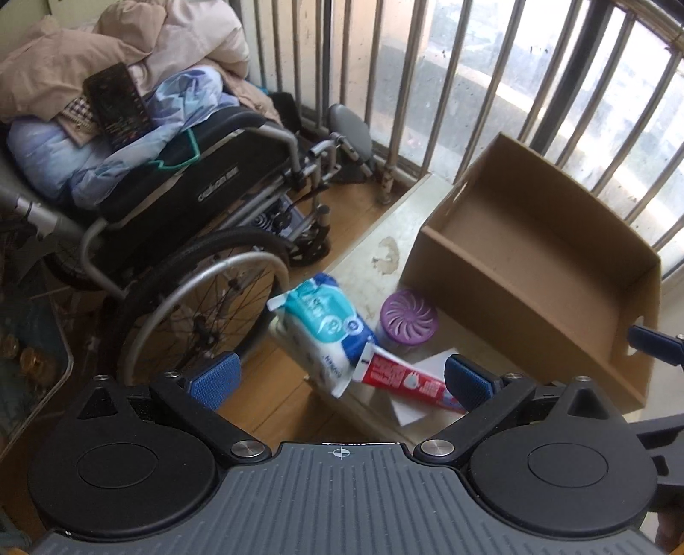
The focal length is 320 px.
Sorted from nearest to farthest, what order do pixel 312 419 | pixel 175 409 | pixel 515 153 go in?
pixel 175 409, pixel 515 153, pixel 312 419

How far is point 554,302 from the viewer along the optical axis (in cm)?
41.4

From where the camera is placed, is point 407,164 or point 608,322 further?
point 407,164

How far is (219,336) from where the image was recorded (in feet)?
2.209

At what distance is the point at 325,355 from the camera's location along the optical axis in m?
0.305

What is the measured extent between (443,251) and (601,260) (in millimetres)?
342

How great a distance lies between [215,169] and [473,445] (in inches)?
19.62

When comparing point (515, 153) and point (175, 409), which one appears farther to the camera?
point (515, 153)

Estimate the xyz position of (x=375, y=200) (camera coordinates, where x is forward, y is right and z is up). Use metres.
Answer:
(1.217, 0.132, 0.331)

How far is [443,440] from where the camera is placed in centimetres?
6.4

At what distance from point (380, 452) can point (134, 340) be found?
19.05 inches

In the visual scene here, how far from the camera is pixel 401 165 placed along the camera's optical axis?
108.1 cm

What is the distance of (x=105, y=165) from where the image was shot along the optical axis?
0.936ft

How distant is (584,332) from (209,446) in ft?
1.736

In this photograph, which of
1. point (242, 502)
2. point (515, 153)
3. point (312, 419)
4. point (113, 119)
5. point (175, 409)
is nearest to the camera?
point (242, 502)

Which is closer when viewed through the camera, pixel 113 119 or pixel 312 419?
pixel 113 119

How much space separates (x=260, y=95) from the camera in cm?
59.5

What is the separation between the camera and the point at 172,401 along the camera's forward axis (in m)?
0.074

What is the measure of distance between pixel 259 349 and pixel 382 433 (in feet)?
2.084

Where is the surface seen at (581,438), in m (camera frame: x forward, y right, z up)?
(0.053, 0.057, -0.037)

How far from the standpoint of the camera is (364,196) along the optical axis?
48.17 inches

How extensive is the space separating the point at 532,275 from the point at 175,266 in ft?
1.785

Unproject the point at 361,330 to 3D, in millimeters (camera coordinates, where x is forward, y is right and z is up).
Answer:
(319, 20, -46)
